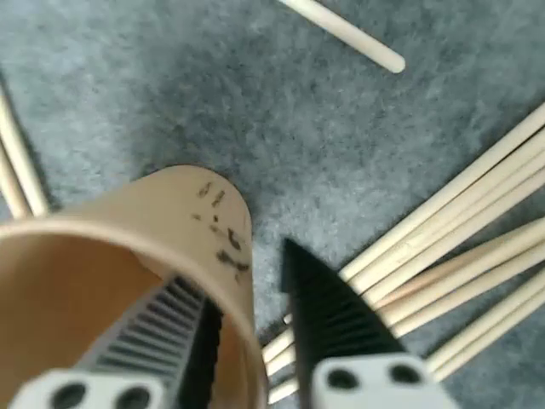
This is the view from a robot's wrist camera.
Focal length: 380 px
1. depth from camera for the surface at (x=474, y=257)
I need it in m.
0.151m.
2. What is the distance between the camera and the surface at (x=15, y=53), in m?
0.137m.
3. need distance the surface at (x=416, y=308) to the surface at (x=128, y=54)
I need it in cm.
14.8cm.
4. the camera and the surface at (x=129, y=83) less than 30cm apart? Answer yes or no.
Yes.
